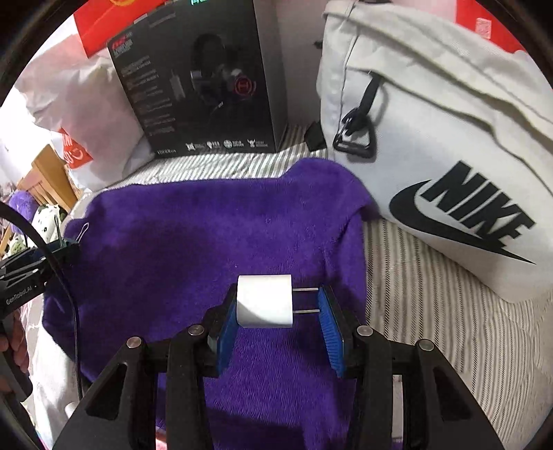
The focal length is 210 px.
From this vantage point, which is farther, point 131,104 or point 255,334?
point 131,104

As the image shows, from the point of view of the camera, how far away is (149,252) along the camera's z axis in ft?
0.630

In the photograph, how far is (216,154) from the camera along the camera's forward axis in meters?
0.282

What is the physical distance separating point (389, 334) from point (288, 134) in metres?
0.285

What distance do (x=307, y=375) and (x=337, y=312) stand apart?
0.224 feet

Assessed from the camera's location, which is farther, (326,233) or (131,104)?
(131,104)

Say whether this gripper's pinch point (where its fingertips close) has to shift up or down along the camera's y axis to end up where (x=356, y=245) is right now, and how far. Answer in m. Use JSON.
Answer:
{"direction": "up", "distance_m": 0.029}

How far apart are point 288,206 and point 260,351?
11.9 cm

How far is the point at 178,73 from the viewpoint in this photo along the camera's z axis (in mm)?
175

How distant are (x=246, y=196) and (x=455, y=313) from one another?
216mm

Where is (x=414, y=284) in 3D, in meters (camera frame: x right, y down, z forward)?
(0.112, 0.041, 0.151)

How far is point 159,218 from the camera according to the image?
0.212m

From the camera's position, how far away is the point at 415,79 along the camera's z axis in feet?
0.302

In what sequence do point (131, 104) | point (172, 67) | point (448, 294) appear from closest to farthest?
point (448, 294)
point (172, 67)
point (131, 104)

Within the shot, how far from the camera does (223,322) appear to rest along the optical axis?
80 millimetres

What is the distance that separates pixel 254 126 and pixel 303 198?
129 mm

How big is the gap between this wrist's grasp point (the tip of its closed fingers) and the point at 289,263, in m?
0.042

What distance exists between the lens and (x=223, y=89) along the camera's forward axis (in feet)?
0.637

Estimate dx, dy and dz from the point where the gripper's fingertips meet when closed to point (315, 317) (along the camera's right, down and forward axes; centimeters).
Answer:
(2.3, 2.2, 1.2)

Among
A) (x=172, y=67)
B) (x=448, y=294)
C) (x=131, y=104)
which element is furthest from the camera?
(x=131, y=104)

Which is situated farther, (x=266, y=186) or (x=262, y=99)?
(x=262, y=99)

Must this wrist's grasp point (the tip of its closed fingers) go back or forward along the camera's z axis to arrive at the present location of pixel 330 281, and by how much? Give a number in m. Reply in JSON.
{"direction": "forward", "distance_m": 0.025}

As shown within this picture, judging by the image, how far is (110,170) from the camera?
0.850ft

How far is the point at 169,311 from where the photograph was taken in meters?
0.156

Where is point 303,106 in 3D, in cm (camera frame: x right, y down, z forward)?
(3.4, -19.6, 28.1)

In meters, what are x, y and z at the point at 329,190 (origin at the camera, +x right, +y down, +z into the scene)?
(0.039, -0.036, 0.166)

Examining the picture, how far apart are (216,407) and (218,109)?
0.975 feet
